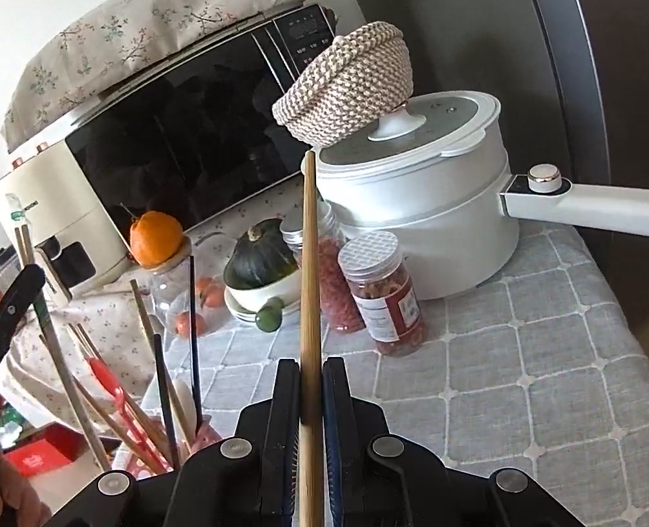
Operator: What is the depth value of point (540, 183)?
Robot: It's about 13.0 inches away.
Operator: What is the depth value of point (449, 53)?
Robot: It's about 23.1 inches away.
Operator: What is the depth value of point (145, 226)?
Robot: It's about 19.7 inches away.
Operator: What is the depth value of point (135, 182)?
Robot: It's about 22.1 inches away.
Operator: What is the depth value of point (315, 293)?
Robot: It's about 5.6 inches away.
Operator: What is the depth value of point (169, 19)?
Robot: It's about 18.0 inches away.
